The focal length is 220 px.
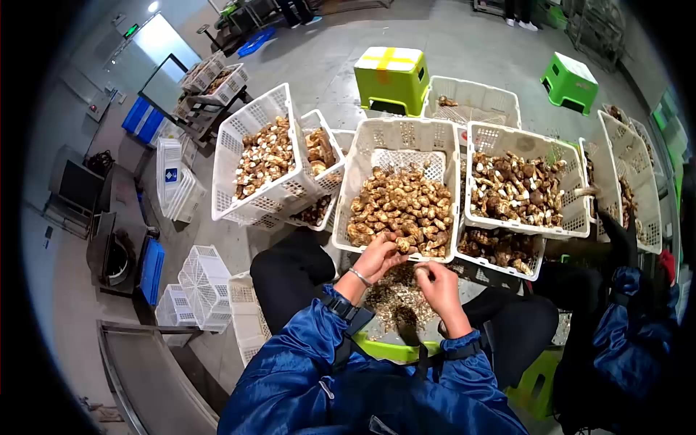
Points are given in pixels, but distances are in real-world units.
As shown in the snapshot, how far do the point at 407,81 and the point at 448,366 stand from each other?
1.132m

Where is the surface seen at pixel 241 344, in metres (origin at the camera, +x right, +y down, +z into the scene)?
(-0.558, 0.612, 0.805)

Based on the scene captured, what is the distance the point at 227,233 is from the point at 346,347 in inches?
45.55

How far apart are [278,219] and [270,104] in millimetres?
504

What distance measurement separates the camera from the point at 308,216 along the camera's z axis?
926mm

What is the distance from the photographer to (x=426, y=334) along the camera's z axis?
78.6cm

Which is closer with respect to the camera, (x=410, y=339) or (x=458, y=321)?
(x=458, y=321)

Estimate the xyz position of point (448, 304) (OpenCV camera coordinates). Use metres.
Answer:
(0.166, 0.168, 0.369)

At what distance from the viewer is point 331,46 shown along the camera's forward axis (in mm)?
1675

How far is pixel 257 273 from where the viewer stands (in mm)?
494

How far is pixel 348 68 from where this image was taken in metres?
1.523

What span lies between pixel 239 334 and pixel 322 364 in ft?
2.433

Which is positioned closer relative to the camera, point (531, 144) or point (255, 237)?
point (531, 144)

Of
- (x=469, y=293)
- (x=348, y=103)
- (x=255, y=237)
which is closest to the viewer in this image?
(x=469, y=293)

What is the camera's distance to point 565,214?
56.3cm

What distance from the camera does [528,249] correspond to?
64.4cm

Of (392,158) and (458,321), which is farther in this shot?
(392,158)

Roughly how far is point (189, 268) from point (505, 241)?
166.0 centimetres

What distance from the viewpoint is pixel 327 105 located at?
136.3 centimetres

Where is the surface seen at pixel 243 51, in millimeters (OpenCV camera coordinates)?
(-2190, -3081, 2881)

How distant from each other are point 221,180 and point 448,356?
0.864 meters

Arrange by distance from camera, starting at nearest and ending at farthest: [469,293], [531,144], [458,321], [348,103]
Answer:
[458,321], [531,144], [469,293], [348,103]

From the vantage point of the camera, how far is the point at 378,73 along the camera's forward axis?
97.6cm
